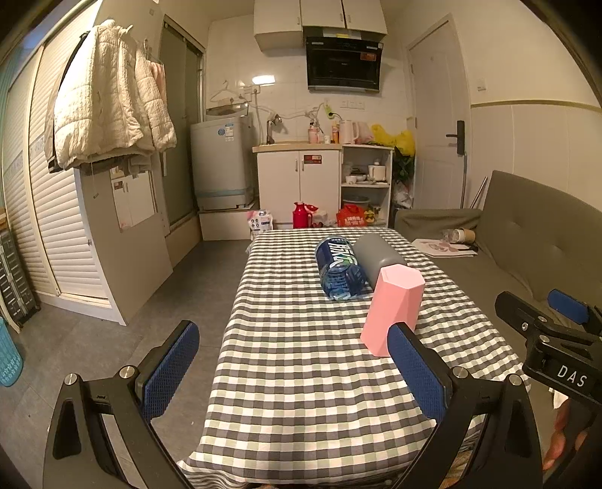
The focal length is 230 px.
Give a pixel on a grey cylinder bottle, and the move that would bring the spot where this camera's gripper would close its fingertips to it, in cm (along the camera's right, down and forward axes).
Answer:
(376,258), offset (13.3, -3.4, 21.9)

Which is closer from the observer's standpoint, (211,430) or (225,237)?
(211,430)

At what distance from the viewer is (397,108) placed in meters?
1.876

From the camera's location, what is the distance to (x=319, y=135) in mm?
1847

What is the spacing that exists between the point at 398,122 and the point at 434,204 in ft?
3.261

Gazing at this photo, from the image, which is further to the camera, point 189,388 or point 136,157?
point 136,157

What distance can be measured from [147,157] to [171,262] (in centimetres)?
79.4

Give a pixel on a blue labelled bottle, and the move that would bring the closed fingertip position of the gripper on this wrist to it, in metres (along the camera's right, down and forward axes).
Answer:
[340, 269], offset (0.069, -0.018, 0.192)

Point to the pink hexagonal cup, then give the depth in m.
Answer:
(393, 308), 0.218 m

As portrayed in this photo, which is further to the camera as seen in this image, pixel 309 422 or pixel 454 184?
pixel 454 184

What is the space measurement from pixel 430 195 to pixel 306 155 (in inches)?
45.80

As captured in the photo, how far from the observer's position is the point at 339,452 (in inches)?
5.61

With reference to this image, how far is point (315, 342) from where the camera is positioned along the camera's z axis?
10.75 inches

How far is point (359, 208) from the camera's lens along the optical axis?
1.918 m

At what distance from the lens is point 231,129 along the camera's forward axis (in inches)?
64.21

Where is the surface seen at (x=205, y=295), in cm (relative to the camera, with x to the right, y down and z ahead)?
(-50.5, 22.0, 126.8)

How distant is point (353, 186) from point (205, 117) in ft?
5.487

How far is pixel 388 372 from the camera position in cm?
21.9

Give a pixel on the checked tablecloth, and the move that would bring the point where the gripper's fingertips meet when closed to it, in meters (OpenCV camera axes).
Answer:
(301,376), offset (0.010, 0.094, 0.097)

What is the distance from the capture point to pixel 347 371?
22.9 cm

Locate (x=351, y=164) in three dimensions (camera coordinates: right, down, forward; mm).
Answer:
(571, -896, 2056)
